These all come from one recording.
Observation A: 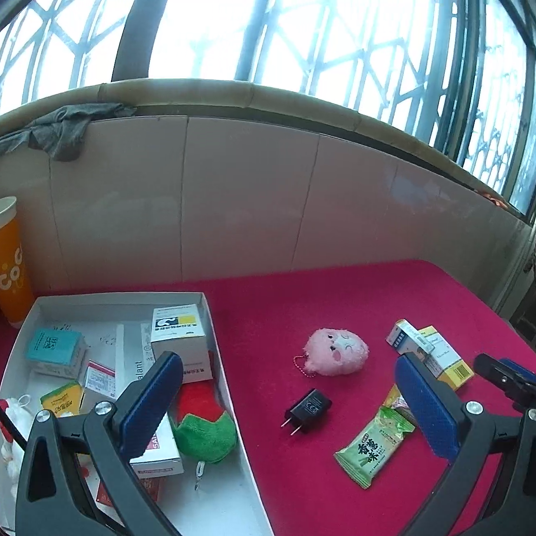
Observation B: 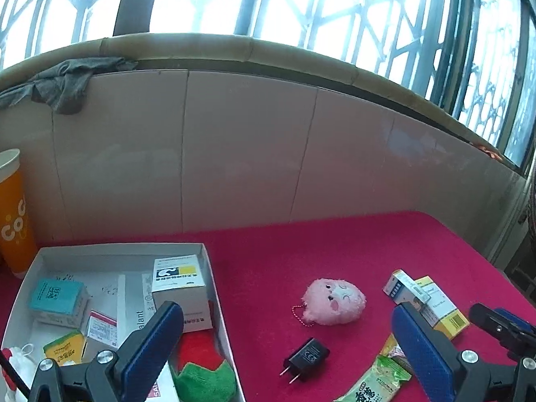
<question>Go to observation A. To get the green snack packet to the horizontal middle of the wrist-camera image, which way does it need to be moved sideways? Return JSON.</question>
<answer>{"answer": "left"}</answer>
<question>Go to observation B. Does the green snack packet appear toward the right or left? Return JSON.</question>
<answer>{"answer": "right"}</answer>
